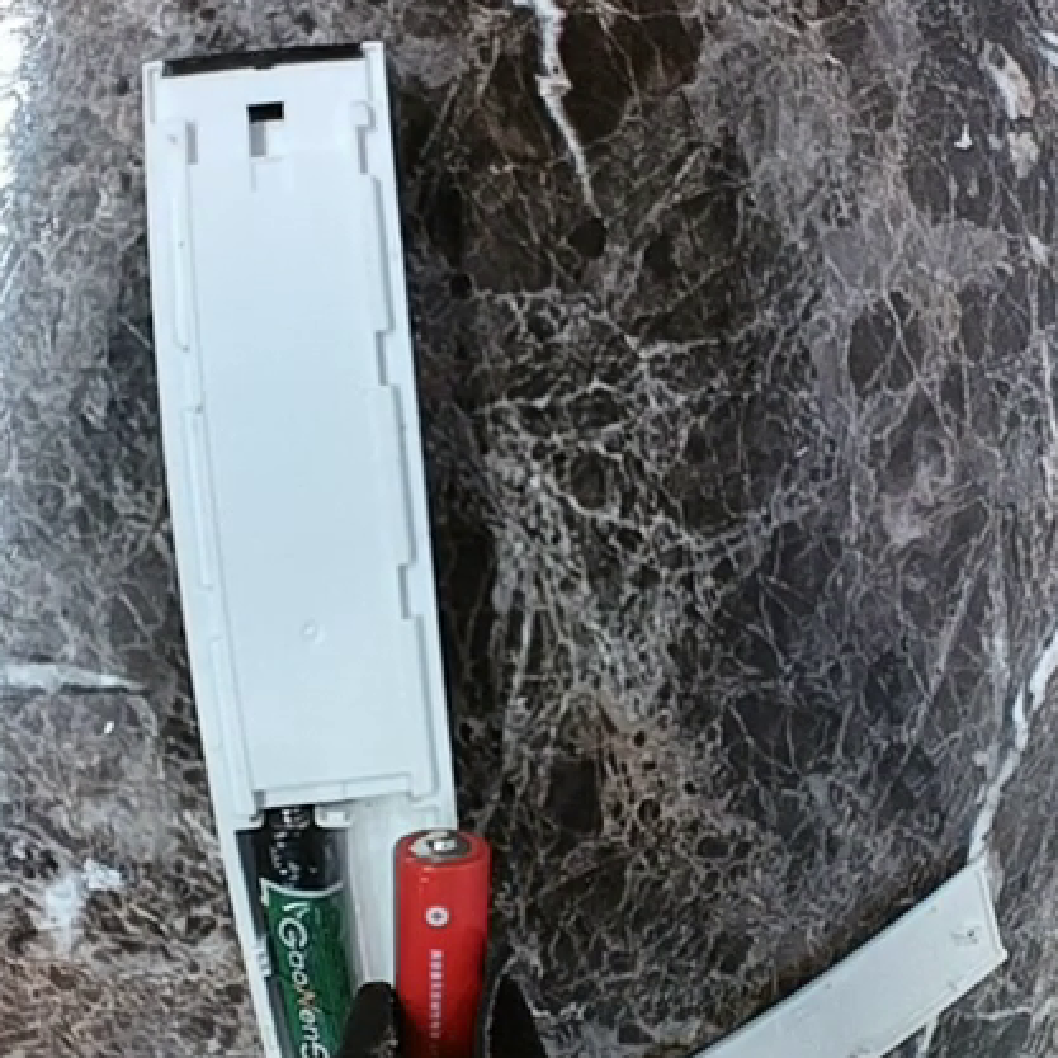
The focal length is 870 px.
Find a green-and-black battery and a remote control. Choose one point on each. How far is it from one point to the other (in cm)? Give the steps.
Green-and-black battery: at (300, 942), depth ~ 10.1 cm
Remote control: at (293, 422), depth ~ 9.4 cm
Offset across the image ~ 6.3 cm
Depth offset = 10.1 - 9.4 = 0.7 cm
Distance = sqrt(offset across the image**2 + depth offset**2) = sqrt(6.3**2 + 0.7**2) = 6.3 cm
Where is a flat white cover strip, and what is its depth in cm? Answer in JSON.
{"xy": [813, 1031], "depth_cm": 13.5}
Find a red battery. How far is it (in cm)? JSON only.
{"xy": [440, 899], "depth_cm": 8.4}
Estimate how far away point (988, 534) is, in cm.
13.2
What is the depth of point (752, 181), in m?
0.121
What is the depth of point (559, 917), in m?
0.129
